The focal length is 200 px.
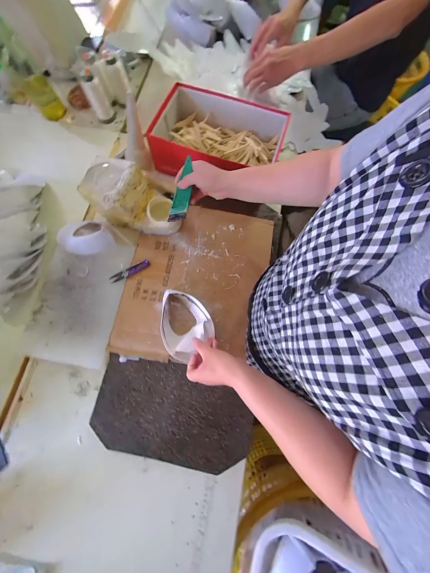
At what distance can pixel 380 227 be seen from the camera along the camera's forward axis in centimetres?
19.2

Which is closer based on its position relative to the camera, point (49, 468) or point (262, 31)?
point (49, 468)

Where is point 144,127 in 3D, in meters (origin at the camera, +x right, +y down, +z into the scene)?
(-0.257, -0.579, 0.742)

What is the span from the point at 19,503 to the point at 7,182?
2.512 ft

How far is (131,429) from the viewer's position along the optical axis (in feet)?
1.41

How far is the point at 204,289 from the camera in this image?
1.627 ft

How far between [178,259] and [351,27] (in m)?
0.77

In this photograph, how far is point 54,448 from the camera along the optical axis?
448mm

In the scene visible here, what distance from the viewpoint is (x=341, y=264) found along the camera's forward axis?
20.3cm

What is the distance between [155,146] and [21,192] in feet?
1.17

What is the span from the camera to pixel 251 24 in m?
0.68

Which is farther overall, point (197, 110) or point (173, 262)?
point (197, 110)

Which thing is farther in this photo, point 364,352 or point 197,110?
point 197,110

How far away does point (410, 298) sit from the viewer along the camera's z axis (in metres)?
0.16

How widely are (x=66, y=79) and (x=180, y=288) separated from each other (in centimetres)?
77.8

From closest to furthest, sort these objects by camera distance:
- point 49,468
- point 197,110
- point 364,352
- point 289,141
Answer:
point 364,352 < point 49,468 < point 197,110 < point 289,141

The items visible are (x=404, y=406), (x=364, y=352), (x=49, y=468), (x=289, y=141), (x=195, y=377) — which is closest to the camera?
(x=404, y=406)

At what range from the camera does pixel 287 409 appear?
0.32 meters

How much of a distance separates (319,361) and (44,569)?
0.67m

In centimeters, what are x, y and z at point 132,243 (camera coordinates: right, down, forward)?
(-22.0, -11.3, 54.2)

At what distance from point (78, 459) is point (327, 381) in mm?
560

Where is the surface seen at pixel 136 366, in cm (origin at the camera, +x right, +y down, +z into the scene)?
(-17.7, 18.2, 46.3)

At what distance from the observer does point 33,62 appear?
673 mm
